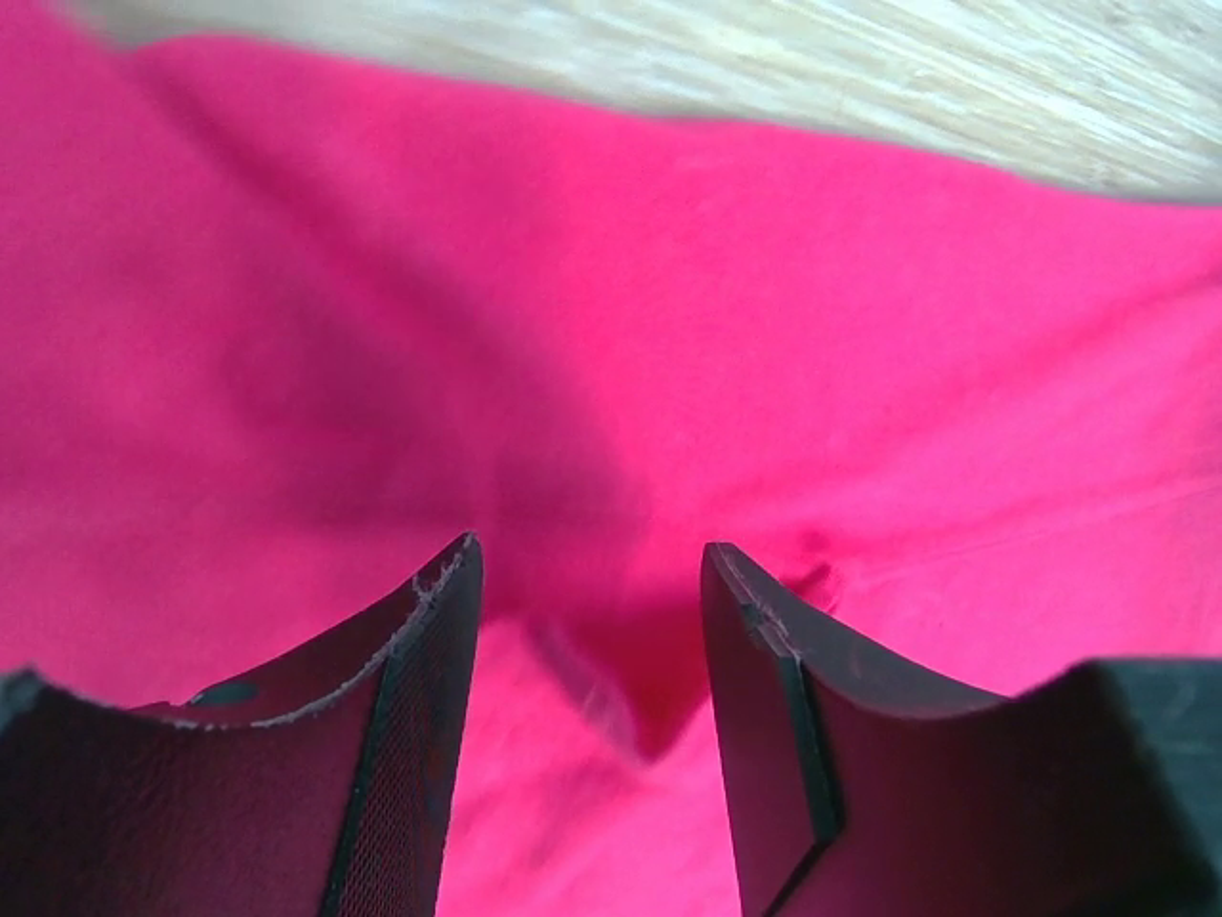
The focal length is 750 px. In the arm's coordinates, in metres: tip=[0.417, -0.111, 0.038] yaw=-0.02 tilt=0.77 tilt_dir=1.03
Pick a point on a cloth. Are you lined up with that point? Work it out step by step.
Cloth: pixel (340, 314)
Going straight down, the gripper lands at: (566, 532)
Offset right in the image ~ -0.043 m
Offset up in the image ~ 0.047 m
Image right, in the arm's axes = (cos(yaw), sin(yaw)) = (cos(-0.02), sin(-0.02)) = (1.000, -0.020)
Image up, in the arm's axes = (-sin(yaw), cos(yaw)) = (0.020, 1.000)
Move = offset right * image right + offset up * image up = -0.043 * (1.000, -0.020) + 0.047 * (0.020, 1.000) = (-0.042, 0.048) m
Goal = tip + move = (0.417, -0.111) + (-0.042, 0.048) = (0.375, -0.063) m
Distance to move = sqrt((-0.042)**2 + 0.048**2) = 0.064 m
Lined up (within 0.02 m)? 0.064 >= 0.02, so no
